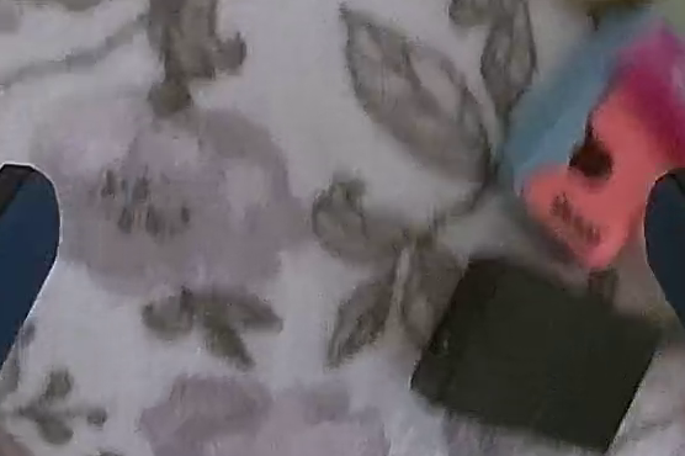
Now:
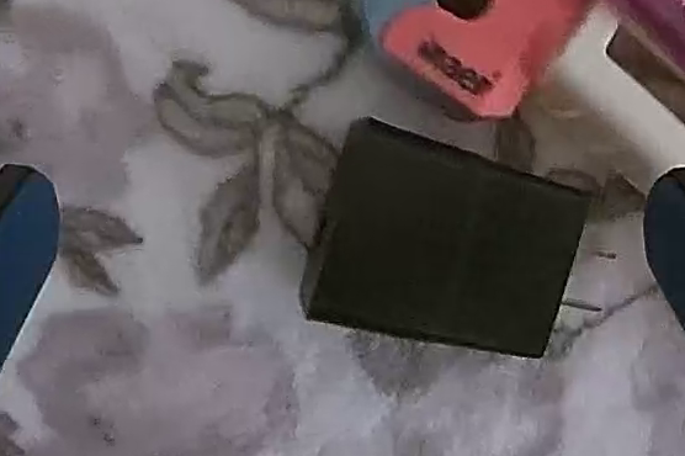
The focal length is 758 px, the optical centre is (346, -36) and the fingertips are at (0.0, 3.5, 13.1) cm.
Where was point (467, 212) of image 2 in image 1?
[552, 328]
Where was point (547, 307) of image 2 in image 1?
[610, 419]
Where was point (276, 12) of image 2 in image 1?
[428, 150]
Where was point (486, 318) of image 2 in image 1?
[554, 417]
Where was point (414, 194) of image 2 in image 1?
[511, 308]
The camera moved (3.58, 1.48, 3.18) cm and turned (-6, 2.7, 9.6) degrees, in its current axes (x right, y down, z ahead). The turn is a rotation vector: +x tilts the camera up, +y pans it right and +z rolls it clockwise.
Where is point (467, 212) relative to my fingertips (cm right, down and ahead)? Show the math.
In image 1: (552, 328)
Lens distortion: too large to triangulate
Depth ≈ 14.1 cm
Right of the camera ≈ 2.4 cm
Down from the camera ≈ 4.8 cm
Offset = (right, down, depth) − fingertips = (2.4, 4.8, 14.1) − (0.0, 3.5, 13.1) = (2.4, 1.3, 1.0) cm
Between the fingers? maybe
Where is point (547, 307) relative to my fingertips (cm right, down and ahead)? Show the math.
In image 1: (610, 419)
Lens distortion: too large to triangulate
Depth ≈ 13.9 cm
Right of the camera ≈ 4.1 cm
Down from the camera ≈ 7.0 cm
Offset = (right, down, depth) − fingertips = (4.1, 7.0, 13.9) − (0.0, 3.5, 13.1) = (4.1, 3.5, 0.8) cm
Between the fingers? no
